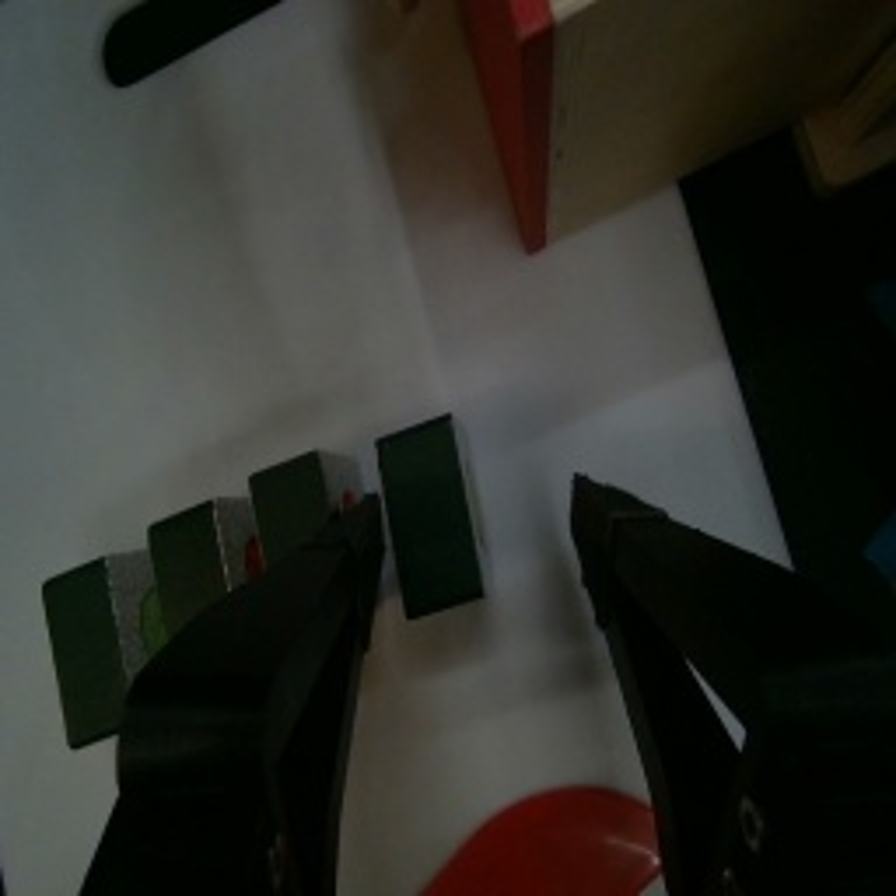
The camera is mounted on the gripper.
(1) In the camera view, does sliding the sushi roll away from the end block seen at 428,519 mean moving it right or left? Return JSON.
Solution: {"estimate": "left"}
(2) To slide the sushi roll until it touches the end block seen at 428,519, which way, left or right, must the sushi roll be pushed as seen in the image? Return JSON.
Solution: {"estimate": "right"}
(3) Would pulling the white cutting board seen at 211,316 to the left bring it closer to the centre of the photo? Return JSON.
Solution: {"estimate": "no"}
